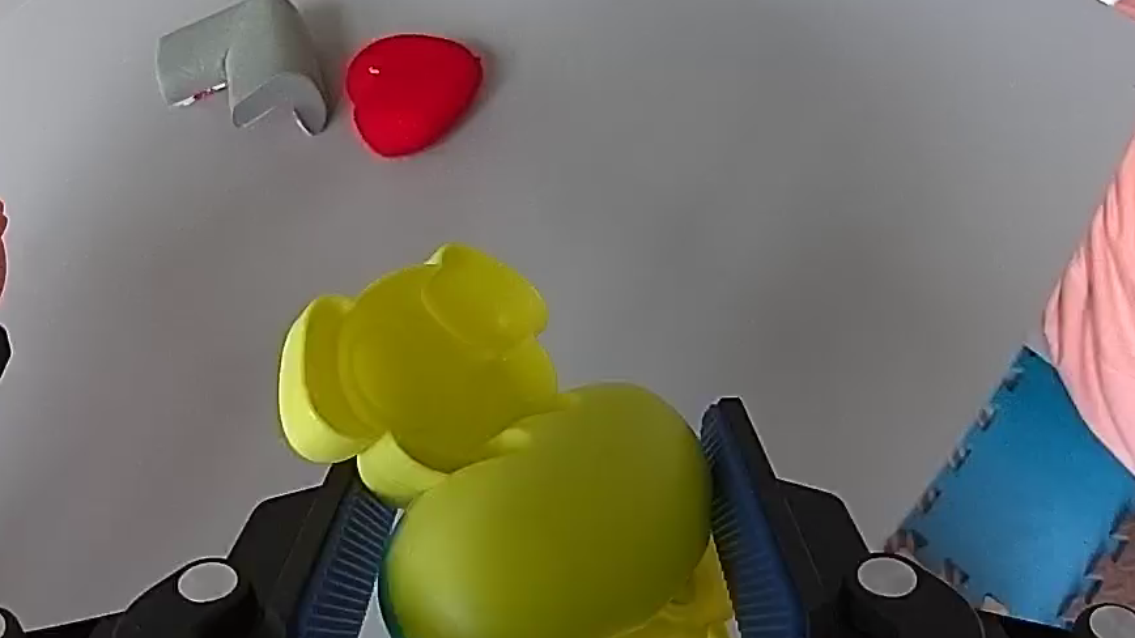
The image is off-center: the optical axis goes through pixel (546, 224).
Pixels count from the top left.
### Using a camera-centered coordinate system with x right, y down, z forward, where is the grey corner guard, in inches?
(-4.3, -2.3, 10.5)

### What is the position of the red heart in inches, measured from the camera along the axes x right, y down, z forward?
(-1.7, -1.7, 10.0)

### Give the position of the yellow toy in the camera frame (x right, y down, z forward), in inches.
(-0.2, 1.2, 3.9)

